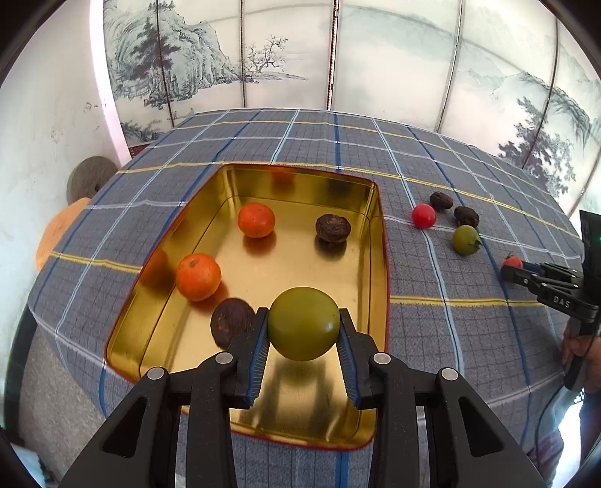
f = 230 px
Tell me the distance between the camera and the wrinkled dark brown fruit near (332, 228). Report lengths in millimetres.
217 mm
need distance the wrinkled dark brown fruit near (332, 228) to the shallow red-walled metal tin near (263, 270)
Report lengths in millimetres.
76 mm
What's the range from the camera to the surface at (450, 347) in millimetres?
160 mm
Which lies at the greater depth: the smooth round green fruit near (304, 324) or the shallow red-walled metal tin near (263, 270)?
the shallow red-walled metal tin
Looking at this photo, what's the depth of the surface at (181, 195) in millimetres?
286 mm
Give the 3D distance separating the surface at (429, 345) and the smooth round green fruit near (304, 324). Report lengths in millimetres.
136 mm
